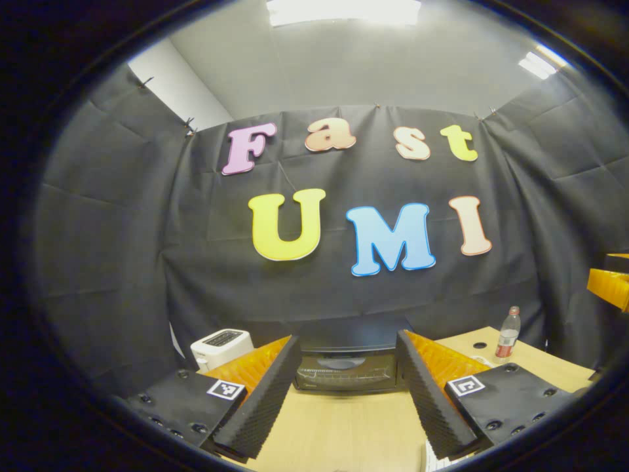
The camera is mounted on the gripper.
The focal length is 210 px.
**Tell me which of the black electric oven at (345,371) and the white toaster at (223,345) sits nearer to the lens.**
The black electric oven.

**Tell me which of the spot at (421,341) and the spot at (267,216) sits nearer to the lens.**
The spot at (421,341).

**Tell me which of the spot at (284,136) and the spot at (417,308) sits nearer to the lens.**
The spot at (417,308).

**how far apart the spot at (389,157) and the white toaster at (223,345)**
1.143 m.

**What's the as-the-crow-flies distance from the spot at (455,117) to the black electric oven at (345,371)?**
1.670 m.

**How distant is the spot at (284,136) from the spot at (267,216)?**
0.548 m.

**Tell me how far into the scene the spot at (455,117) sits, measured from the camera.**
0.971 m.

